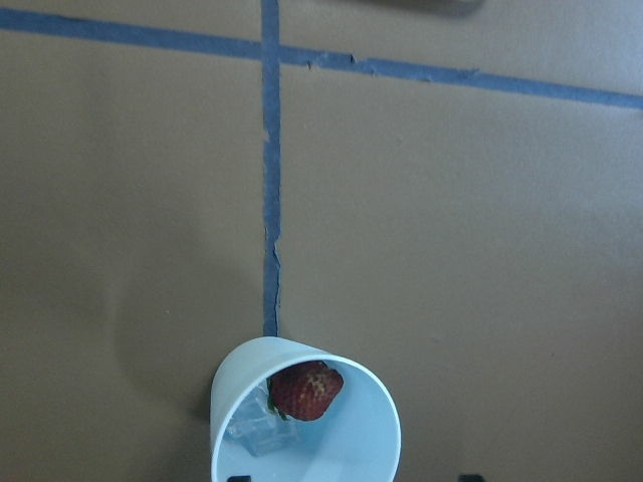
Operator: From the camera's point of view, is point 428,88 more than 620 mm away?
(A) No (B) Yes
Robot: (A) No
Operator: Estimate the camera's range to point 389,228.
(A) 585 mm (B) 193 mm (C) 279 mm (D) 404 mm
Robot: (C) 279 mm
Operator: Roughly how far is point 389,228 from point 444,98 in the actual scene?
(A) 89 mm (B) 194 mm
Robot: (A) 89 mm
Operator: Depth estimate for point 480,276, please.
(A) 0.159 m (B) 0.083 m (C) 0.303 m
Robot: (C) 0.303 m
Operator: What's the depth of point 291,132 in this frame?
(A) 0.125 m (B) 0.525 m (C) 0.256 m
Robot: (C) 0.256 m
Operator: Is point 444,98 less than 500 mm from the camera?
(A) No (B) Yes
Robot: (B) Yes
